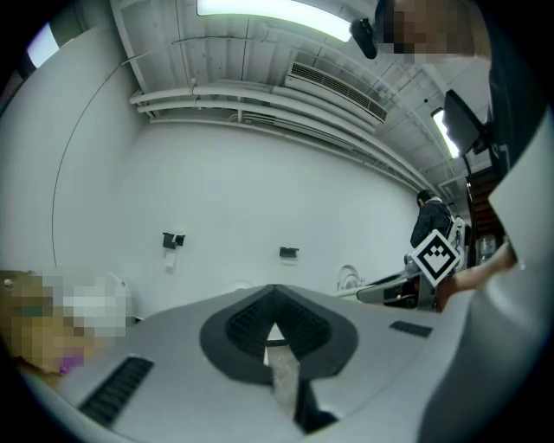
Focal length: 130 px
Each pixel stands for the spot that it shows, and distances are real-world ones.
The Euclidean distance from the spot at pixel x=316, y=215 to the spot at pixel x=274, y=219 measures 1.7 ft.
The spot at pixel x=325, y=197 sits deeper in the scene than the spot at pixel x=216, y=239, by 1.3 ft.
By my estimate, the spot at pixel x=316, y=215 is 5.0 ft from the camera.
